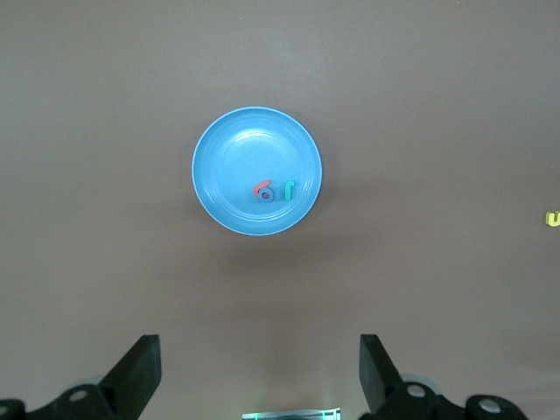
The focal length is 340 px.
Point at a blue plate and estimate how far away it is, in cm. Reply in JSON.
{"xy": [257, 171], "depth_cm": 53.0}
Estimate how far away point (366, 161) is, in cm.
53.6
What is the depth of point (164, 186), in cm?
54.1
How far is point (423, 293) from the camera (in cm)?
59.5
